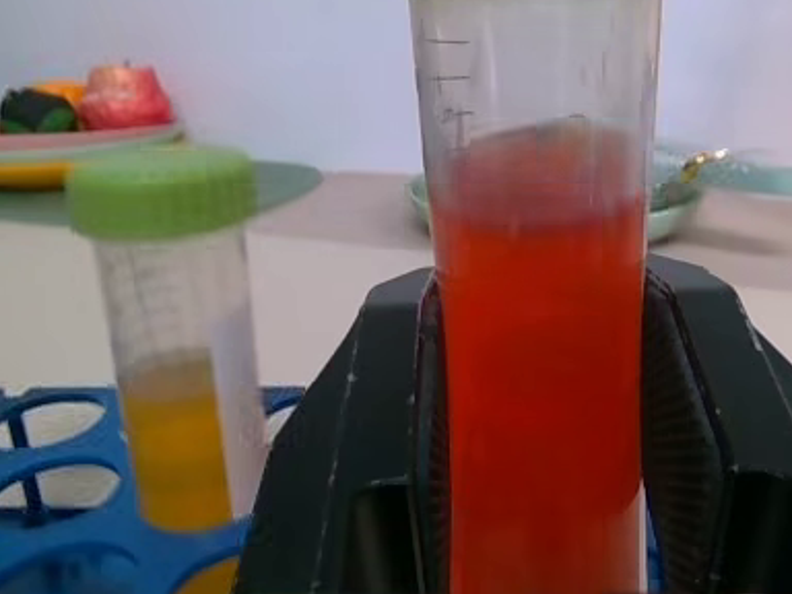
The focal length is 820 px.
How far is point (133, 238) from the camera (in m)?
0.140
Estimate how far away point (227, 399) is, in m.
0.156
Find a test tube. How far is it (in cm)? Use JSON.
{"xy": [166, 211], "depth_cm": 14.0}
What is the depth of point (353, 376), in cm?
7.6
